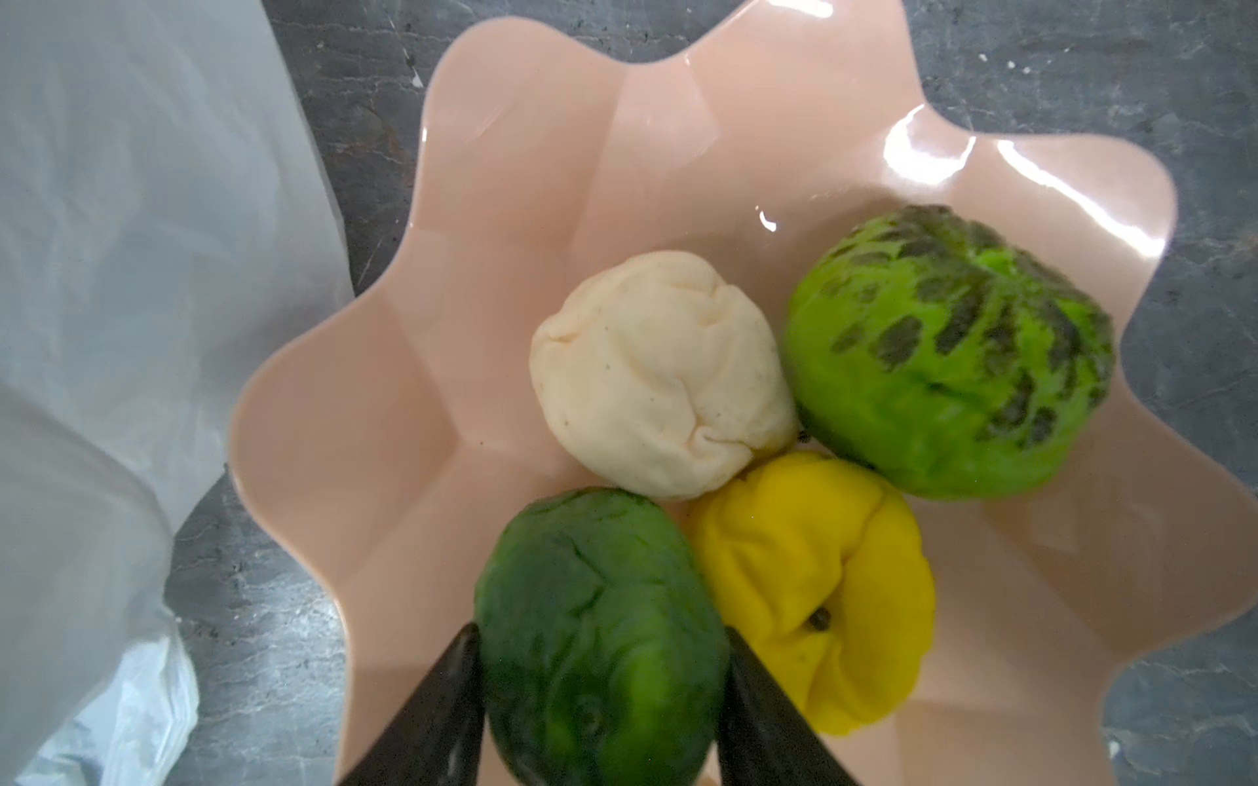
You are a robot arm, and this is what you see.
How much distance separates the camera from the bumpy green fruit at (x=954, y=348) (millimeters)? Approx. 98 mm
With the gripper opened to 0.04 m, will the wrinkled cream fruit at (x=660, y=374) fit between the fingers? No
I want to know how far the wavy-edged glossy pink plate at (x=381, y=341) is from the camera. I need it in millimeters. Approx. 113 mm
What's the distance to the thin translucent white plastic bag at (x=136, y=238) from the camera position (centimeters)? Approx. 15.9 cm
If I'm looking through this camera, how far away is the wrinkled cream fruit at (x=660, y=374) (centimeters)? Approx. 10.4 cm
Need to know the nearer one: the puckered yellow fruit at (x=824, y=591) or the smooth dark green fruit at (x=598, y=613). The smooth dark green fruit
